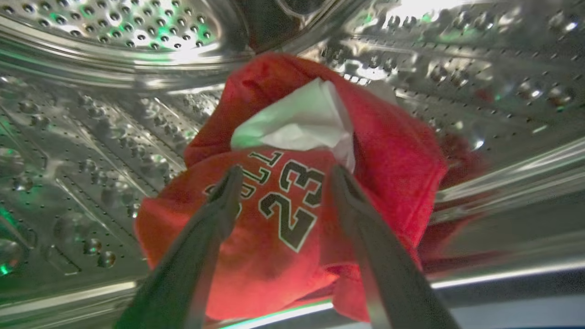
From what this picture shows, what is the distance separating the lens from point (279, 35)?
0.990 ft

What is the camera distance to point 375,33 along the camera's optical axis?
0.276m

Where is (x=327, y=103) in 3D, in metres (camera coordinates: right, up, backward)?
(0.022, 0.032, -0.131)

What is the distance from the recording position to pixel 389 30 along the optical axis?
26.8 cm

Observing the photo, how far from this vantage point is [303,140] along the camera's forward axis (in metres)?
0.125

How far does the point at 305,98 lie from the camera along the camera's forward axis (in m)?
0.135

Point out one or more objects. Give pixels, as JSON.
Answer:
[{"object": "printed number", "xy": [288, 200]}, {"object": "clothes", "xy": [292, 228]}]

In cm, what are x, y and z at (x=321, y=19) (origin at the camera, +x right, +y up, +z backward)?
(3.9, 17.9, -28.6)

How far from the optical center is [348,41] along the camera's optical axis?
0.947 ft

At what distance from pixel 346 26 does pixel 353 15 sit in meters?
0.014

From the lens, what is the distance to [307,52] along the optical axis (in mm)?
305

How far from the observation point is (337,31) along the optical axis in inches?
11.38
